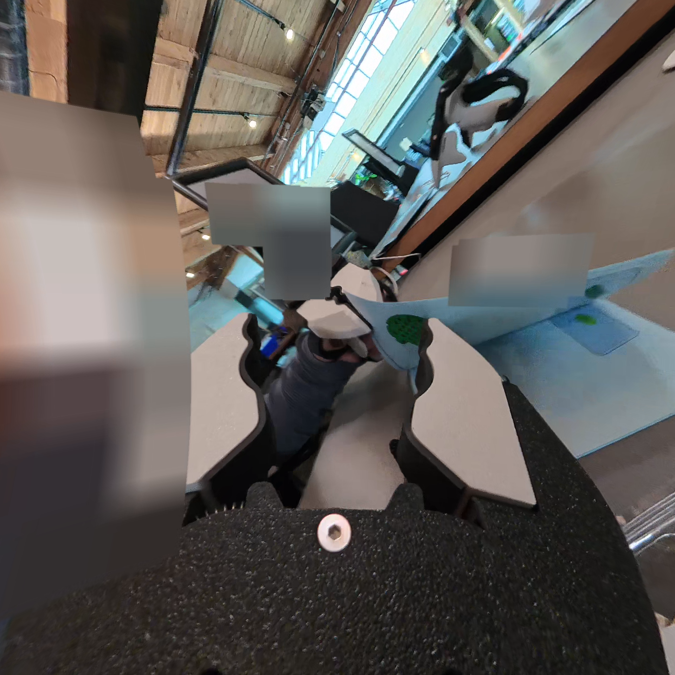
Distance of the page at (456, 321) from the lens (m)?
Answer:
0.147 m
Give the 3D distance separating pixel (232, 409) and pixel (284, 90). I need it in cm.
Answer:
612.4 cm
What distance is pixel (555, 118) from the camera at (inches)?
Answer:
14.7 in
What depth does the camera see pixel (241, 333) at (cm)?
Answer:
10.8 cm
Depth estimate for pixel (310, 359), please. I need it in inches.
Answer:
12.1 in
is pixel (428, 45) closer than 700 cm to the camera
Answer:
yes
